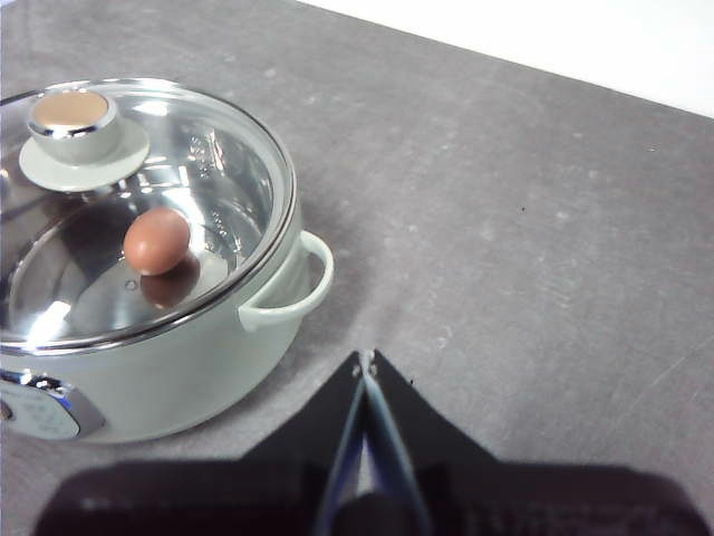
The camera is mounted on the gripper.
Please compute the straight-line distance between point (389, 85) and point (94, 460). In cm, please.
53.1 centimeters.
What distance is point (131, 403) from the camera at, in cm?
29.3 centimeters.
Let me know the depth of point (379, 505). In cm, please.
10.3 centimeters.
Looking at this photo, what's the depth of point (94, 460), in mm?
347 millimeters.
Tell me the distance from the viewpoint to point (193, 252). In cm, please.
41.9 centimeters.
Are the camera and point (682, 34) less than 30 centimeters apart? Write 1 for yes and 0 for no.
0
